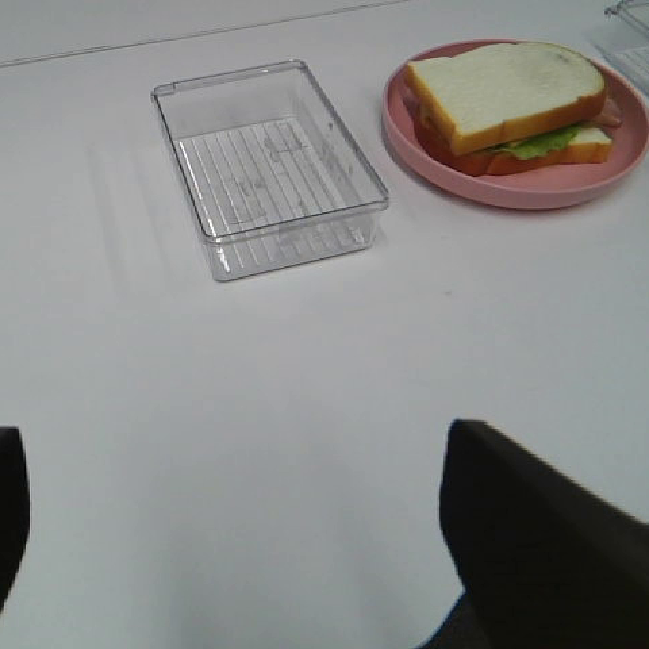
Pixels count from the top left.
1. If the photo were flipped vertically, which side would the plate at pixel [561, 185] be on, left or right?
right
2. Suppose the photo fades out column by column, beginning on the left. Is the lettuce gone before the middle of the picture?
no
